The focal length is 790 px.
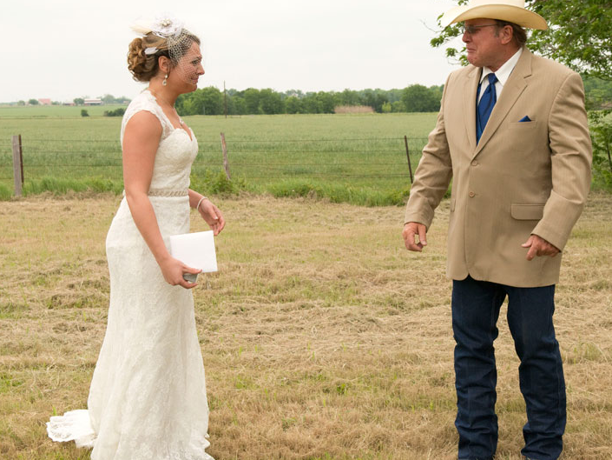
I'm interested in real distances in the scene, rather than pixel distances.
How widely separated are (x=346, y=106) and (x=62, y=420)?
75.4m

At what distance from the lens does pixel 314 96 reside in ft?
261

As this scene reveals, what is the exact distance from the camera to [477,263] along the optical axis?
3.49m

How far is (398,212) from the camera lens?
518 inches

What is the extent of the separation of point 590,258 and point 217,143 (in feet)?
84.2

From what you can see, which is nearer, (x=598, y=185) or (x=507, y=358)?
(x=507, y=358)

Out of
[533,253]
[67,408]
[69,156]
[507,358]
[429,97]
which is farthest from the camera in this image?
[429,97]

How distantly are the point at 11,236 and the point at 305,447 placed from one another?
24.8 feet

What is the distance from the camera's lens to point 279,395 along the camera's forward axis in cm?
468

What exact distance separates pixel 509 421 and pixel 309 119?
203 feet

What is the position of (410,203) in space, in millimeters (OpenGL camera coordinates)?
(506, 127, -3800)

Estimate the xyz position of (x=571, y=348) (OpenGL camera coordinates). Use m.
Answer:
(1.88, -0.84, -5.48)

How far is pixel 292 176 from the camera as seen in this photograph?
2066 centimetres

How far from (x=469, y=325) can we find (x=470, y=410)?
1.34 feet

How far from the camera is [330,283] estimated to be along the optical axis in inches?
302

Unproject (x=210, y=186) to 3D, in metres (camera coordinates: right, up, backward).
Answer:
(-1.79, 0.82, -14.91)

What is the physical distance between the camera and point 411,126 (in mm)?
50374

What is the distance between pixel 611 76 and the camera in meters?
15.1

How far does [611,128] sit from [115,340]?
14.8 metres

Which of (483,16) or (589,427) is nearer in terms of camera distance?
(483,16)

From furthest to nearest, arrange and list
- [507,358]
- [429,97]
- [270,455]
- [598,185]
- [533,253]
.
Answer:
[429,97] > [598,185] > [507,358] > [270,455] > [533,253]

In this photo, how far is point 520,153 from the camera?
3.37 metres

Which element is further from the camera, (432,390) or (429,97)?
(429,97)
